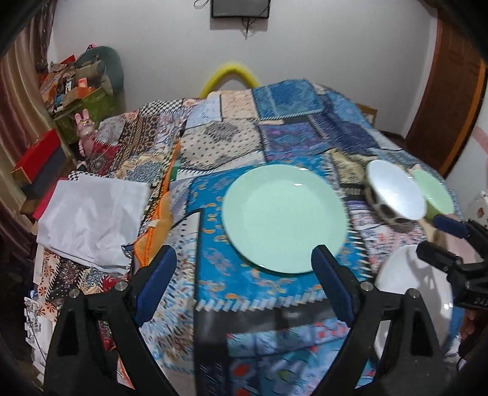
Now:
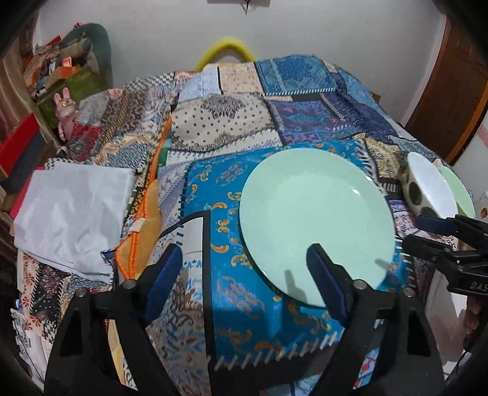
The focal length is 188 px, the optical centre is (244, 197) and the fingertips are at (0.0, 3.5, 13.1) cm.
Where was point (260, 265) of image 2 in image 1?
[235, 242]
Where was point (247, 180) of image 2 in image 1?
[229, 188]
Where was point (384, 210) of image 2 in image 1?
[339, 208]
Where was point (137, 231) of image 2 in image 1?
[153, 227]
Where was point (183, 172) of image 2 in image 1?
[188, 184]
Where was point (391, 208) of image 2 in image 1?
[348, 207]
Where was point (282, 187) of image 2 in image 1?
[255, 192]
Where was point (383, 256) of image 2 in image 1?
[334, 242]
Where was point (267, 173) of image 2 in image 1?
[245, 183]
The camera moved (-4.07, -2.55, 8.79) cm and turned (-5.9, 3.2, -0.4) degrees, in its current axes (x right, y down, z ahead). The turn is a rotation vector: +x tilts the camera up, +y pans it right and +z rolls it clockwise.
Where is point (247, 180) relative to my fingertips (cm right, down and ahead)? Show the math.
Same point in image 1: (229, 188)
Lens distortion: small
Without the rotation = (229, 188) rotated by (5.9, -3.2, 0.4) degrees = (218, 168)
Disparity in x = 218 − 247 = -29 px
Pixels from centre = 218 − 244 = -26 px
Depth = (focal length × move right − pixels from centre × move ahead) / disparity = (188 × (-4.07) − (-26) × 8.79) / (-29) = (-765.16 − (-228.54)) / (-29) = -536.62 / (-29) = 18.5 cm
Right of the camera = (x − centre x) × depth / focal length = (247 − 244) × 18.5 / 188 = 0.3 cm
Down from the camera = (y − centre y) × depth / focal length = (180 − 197) × 18.5 / 188 = -1.7 cm
From the fingertips = (right, down, depth) − fingertips = (0.3, -1.7, 18.5) − (0.0, 3.5, 13.1) = (0.3, -5.2, 5.4) cm
Is that point where the fingertips would close? no
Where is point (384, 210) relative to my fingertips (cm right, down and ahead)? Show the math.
Same point in image 1: (339, 208)
Lens distortion: too large to triangulate
Estimated depth ≈ 18.6 cm
Right of the camera ≈ 17.4 cm
Down from the camera ≈ 1.6 cm
From the fingertips = (right, down, depth) − fingertips = (17.4, 1.6, 18.6) − (0.0, 3.5, 13.1) = (17.4, -1.9, 5.5) cm
Is that point where the fingertips would close? no
